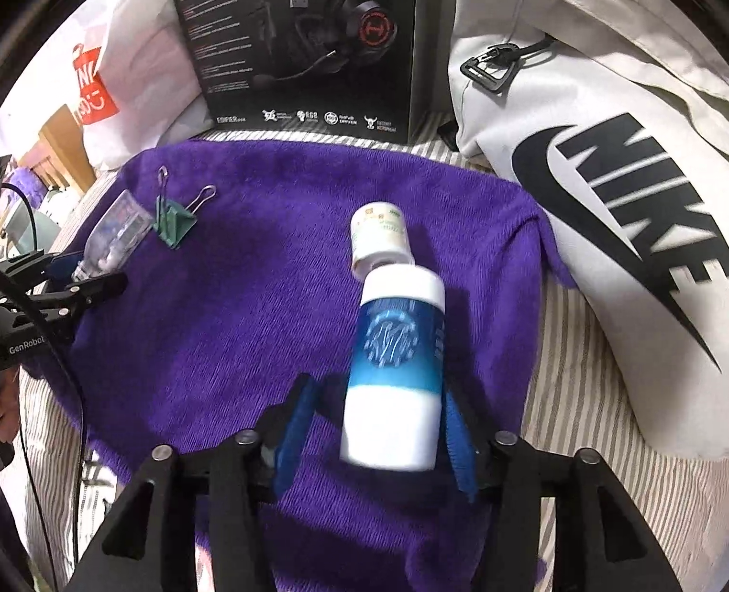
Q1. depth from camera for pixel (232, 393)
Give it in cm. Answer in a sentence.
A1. It's 12.8 centimeters away.

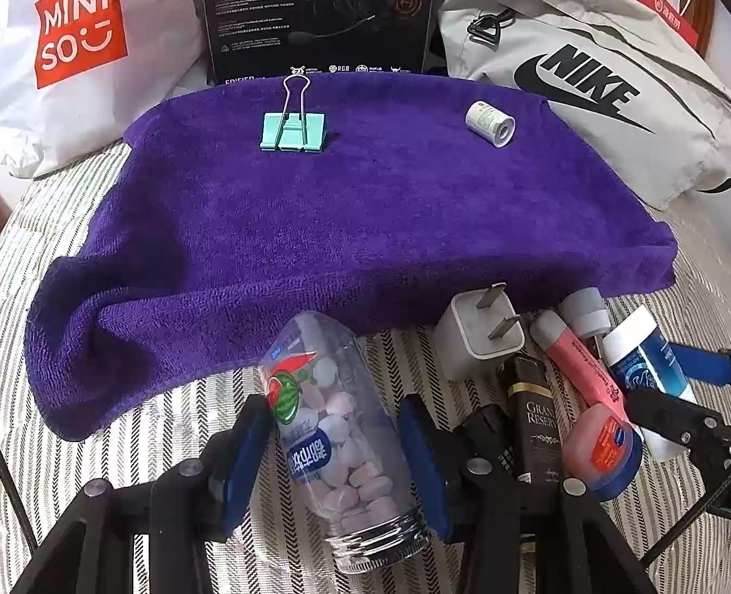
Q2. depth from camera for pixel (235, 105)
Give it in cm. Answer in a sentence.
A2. It's 21.0 centimeters away.

